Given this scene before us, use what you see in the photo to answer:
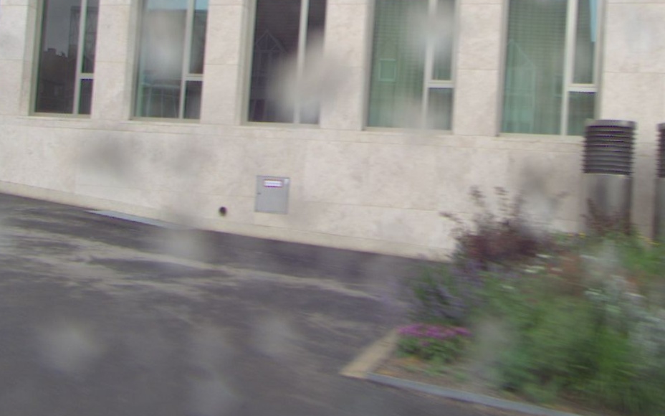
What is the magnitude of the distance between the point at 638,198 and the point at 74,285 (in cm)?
1205

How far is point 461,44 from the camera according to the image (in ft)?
45.1

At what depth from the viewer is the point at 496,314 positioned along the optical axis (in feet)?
19.2

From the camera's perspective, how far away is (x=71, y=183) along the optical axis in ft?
53.8

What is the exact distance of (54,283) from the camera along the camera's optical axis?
53.6 ft

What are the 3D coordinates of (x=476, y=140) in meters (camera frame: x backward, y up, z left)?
(-13.64, 1.28, -2.81)

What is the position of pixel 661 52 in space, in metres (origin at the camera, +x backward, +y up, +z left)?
(-12.64, 2.76, -6.06)

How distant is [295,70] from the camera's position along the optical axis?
15.1 m

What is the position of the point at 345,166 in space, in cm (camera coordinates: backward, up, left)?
(-1444, 81, -27)

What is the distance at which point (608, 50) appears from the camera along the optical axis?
12.9 meters

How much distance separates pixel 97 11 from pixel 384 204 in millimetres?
8237

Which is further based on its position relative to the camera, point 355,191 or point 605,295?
point 355,191

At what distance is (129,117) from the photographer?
16.2 m

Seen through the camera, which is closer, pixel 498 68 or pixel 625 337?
pixel 625 337

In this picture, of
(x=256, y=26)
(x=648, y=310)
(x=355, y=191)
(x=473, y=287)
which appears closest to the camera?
(x=648, y=310)

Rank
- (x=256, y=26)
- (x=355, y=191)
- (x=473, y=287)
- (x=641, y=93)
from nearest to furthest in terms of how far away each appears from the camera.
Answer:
(x=473, y=287), (x=641, y=93), (x=355, y=191), (x=256, y=26)

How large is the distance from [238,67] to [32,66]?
17.9ft

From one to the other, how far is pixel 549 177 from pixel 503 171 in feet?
2.79

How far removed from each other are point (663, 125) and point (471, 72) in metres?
3.71

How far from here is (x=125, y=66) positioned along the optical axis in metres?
16.0

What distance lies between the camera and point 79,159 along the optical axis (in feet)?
53.5

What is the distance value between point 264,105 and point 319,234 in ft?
9.78

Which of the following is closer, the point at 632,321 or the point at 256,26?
the point at 632,321
